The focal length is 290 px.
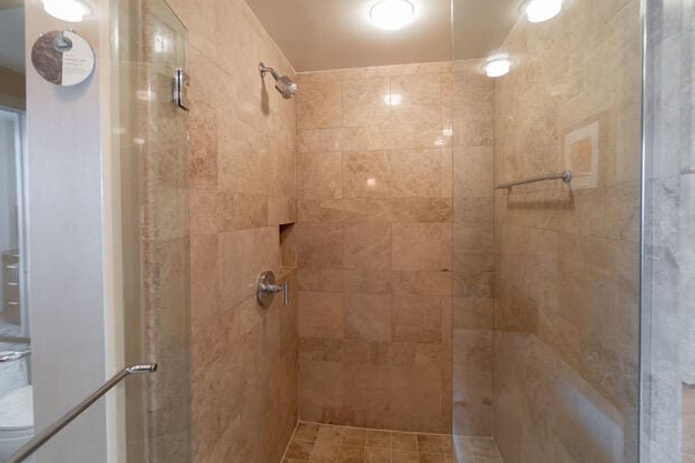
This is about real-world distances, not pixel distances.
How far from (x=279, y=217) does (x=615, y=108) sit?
1440 millimetres

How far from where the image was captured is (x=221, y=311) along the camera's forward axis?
42.1 inches

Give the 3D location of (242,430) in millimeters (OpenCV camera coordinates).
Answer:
(-446, 846, 1226)

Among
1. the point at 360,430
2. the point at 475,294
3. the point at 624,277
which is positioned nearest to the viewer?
the point at 624,277

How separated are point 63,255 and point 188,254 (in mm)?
301

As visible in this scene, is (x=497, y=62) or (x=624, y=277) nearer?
(x=624, y=277)

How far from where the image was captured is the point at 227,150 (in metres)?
1.10

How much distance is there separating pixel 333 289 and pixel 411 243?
0.61 metres

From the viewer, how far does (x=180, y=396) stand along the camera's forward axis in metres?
0.85

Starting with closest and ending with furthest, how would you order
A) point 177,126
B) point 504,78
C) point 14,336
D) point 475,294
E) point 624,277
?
point 14,336 < point 624,277 < point 177,126 < point 504,78 < point 475,294

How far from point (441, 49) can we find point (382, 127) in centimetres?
53

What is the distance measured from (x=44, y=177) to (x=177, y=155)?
12.1 inches

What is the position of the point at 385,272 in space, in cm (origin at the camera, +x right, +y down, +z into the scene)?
(26, 27, 191)

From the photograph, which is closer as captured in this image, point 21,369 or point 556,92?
point 21,369

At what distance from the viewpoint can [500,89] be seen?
4.52 ft

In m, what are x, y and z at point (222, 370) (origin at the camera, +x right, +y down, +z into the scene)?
(-0.47, 0.52, 1.08)

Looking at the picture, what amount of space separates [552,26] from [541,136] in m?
0.37

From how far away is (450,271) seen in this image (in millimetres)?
1841

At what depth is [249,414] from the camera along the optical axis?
1291 mm

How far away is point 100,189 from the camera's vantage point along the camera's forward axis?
2.06ft

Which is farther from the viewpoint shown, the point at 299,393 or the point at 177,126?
the point at 299,393

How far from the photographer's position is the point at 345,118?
1.90 m

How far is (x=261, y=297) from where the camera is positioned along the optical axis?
1404 millimetres
